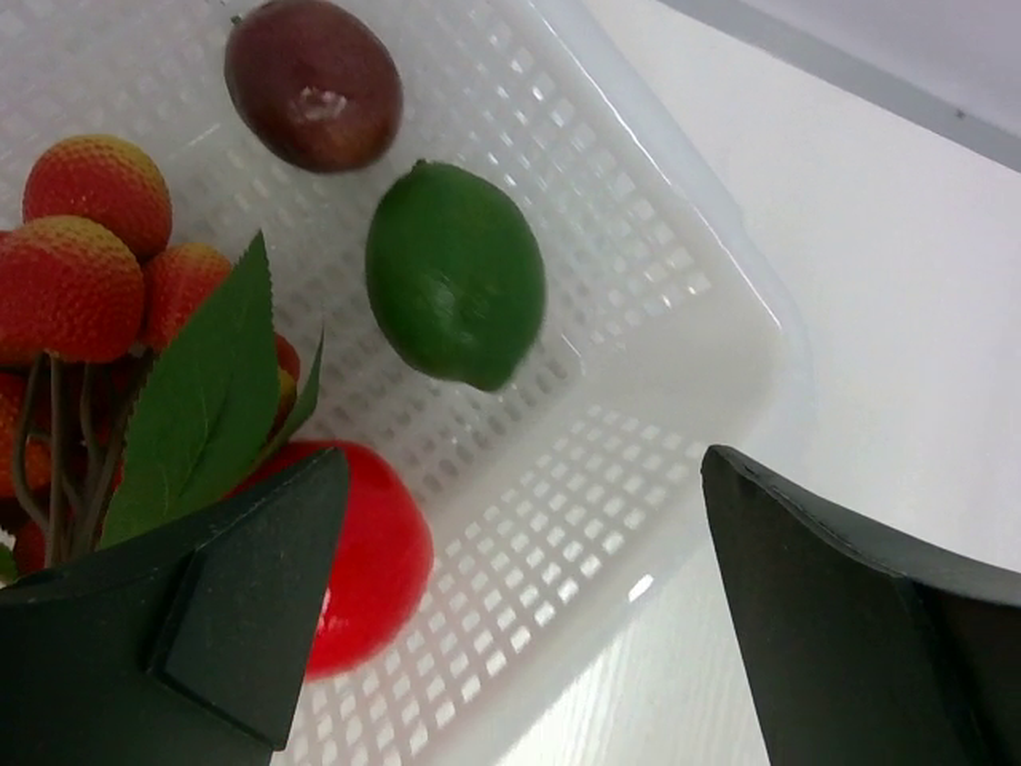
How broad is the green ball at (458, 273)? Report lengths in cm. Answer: 6.7 cm
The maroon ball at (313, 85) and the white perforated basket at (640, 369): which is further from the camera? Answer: The white perforated basket
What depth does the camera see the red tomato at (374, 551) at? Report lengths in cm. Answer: 19.4 cm
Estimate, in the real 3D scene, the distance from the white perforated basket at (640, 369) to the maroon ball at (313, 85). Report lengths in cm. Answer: 15.7 cm
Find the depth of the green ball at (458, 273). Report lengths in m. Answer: 0.211 m
